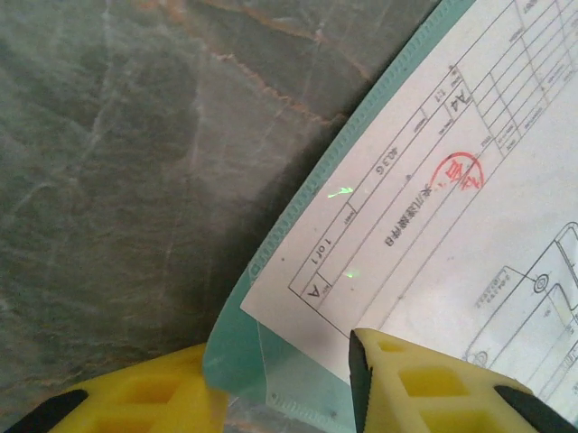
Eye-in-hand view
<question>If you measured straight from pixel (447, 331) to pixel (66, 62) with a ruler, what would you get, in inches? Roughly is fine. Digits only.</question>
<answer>5</answer>
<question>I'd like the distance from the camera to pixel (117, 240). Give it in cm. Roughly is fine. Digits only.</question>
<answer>8</answer>
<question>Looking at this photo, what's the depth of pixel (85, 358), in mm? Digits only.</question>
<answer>83</answer>
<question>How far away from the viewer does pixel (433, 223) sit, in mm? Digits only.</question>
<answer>112</answer>
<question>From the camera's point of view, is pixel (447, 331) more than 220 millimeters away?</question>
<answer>no</answer>
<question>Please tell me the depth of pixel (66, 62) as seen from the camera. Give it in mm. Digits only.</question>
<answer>67</answer>
